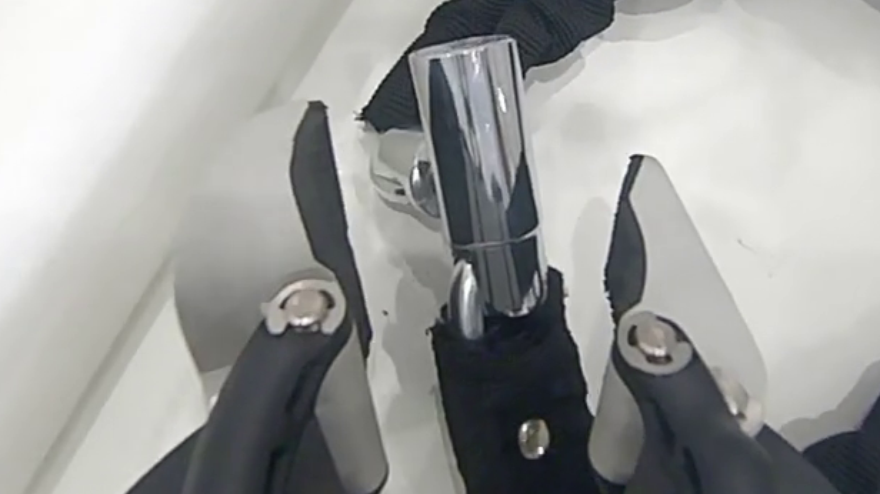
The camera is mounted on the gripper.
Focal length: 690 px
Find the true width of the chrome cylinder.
~0.7 inches

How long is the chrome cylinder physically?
~1.9 inches

